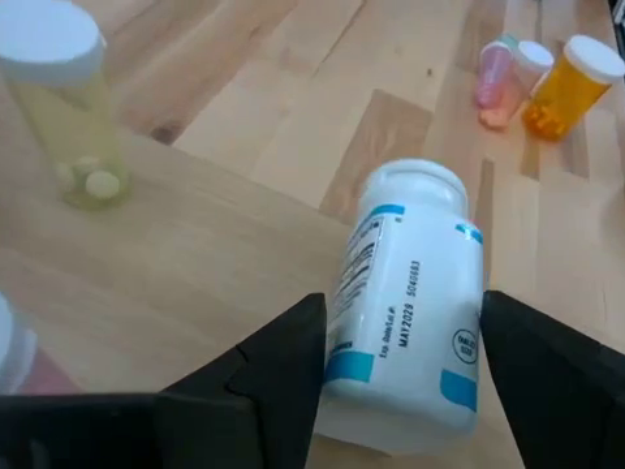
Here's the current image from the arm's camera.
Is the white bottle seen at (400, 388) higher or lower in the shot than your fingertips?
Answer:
Lower
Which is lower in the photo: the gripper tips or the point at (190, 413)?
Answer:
The point at (190, 413)
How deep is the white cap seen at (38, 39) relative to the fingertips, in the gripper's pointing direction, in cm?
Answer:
1.6 cm
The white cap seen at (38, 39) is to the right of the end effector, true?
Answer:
Nope
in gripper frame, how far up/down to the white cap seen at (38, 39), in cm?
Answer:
6.6 cm up
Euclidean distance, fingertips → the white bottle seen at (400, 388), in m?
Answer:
0.023 m
